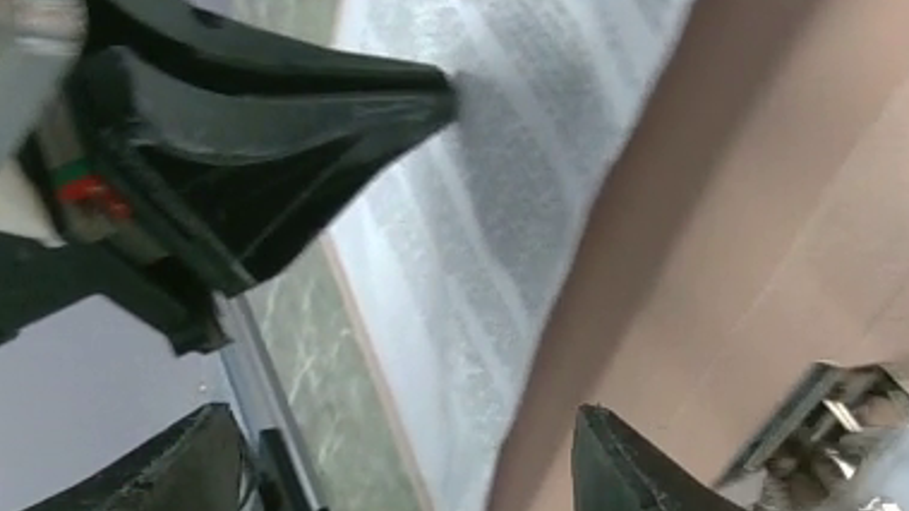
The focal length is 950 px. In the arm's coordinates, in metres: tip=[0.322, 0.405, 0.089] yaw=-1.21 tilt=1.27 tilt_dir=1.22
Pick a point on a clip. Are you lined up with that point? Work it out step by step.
Clip: at (826, 447)
Spot straight below the gripper: (754, 380)
Error right in the picture: about 0.020 m
Error up in the picture: about -0.006 m
Picture right, in the arm's axes = (cos(yaw), sin(yaw)) = (cos(-1.21), sin(-1.21)) = (0.353, -0.936)
Picture up, in the arm's axes = (-sin(yaw), cos(yaw)) = (0.936, 0.353)
Move = error right * picture right + error up * picture up = 0.020 * (0.353, -0.936) + (-0.006) * (0.936, 0.353) = (0.001, -0.021) m
Target = tip + move = (0.322, 0.405) + (0.001, -0.021) = (0.323, 0.384) m
Distance to move = sqrt(0.001^2 + (-0.021)^2) = 0.021 m
Lined up (within 0.02 m)? 0.021 >= 0.02, so no
